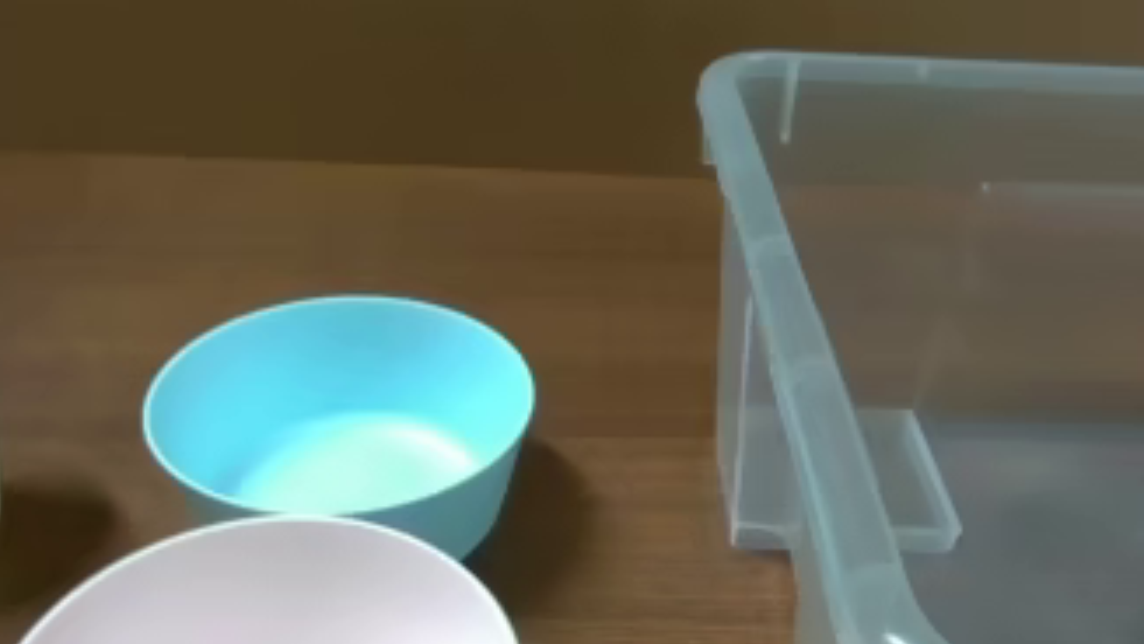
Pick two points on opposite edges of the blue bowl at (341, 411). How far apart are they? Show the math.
Physical size ≈ 12.0 cm
Edges: (150, 388), (518, 439)
Size in pixels = √((518 - 150)² + (439 - 388)²) = 372 px
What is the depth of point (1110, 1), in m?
0.562
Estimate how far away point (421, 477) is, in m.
0.392
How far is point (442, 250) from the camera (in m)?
0.537
